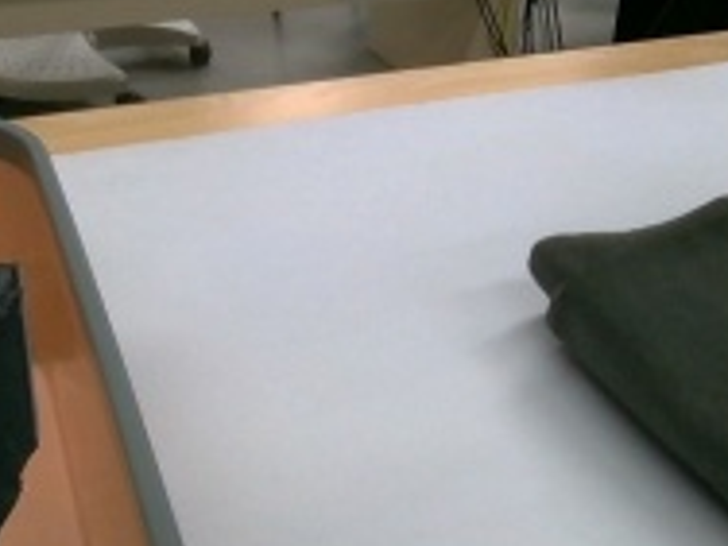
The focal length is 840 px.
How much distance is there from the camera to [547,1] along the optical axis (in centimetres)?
182.6

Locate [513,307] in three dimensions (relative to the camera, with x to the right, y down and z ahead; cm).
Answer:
(5.8, 1.3, 33.6)

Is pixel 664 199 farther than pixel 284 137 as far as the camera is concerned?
No

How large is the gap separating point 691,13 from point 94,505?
1.499 metres

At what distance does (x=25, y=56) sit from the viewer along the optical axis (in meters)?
1.810

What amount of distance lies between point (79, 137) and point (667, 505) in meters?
0.364

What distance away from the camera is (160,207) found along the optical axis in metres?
0.380

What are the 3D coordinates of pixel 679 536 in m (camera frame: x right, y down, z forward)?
(0.090, 0.076, 0.251)

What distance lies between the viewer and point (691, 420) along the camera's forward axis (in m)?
0.250

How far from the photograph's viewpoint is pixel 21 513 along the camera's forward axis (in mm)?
235

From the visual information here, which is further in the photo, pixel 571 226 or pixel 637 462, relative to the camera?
pixel 571 226

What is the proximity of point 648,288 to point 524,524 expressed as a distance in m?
0.088

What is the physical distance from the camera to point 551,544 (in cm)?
24.5

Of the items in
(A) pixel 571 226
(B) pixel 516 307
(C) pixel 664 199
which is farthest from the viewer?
(C) pixel 664 199

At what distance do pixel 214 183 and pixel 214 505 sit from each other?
0.631 feet

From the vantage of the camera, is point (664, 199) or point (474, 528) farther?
point (664, 199)

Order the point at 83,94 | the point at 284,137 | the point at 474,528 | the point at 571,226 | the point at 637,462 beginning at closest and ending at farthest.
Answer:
the point at 474,528
the point at 637,462
the point at 571,226
the point at 284,137
the point at 83,94

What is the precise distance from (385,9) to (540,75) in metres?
1.653

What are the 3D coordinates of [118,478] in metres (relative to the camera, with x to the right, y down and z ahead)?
(-0.047, 0.039, 0.157)

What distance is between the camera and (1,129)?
239 millimetres

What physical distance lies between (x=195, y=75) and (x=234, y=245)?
1.794 meters

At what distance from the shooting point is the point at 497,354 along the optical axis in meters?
0.313

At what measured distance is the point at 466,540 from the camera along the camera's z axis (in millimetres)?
244
